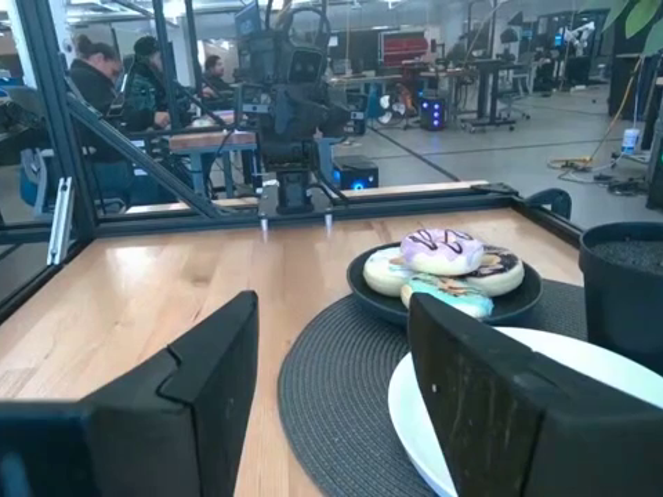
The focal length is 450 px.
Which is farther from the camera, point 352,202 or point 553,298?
point 352,202

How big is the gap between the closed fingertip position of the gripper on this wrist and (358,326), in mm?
349

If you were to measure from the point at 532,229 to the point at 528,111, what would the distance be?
4.011 metres

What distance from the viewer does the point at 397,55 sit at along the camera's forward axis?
3813 millimetres

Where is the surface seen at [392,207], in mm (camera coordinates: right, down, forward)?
(102, -69, 771)

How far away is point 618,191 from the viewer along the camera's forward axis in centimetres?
347.0

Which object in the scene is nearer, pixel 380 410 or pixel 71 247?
pixel 380 410

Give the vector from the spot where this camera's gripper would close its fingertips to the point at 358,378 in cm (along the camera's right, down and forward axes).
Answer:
(2.1, 9.0, 26.7)

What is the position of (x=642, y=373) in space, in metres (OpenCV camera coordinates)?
(0.223, 0.090, 0.341)

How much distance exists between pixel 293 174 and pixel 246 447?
496 mm

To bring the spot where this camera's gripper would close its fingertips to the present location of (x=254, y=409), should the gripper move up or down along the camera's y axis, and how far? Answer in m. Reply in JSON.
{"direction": "down", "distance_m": 0.107}

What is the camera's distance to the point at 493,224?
0.713m

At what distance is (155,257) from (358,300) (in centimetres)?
34.1

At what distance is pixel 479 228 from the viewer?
70.1 cm

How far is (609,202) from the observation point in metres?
3.264

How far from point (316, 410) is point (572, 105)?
4635 millimetres

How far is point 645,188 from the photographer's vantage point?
3380 millimetres

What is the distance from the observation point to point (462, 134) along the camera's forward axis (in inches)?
163.97

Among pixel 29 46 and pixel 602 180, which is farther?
pixel 602 180

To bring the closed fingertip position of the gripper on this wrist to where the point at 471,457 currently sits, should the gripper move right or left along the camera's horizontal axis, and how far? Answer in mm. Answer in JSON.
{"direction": "right", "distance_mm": 24}

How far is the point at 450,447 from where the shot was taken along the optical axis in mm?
88

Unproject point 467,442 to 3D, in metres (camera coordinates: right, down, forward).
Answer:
(0.024, 0.035, 0.082)

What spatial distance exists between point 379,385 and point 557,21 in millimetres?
4521

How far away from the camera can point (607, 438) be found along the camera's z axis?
0.175 feet

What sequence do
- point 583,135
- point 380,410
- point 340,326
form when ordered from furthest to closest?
point 583,135 > point 340,326 > point 380,410

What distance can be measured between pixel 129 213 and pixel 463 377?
0.792 metres

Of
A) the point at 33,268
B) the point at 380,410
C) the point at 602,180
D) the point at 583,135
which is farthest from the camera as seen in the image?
the point at 583,135
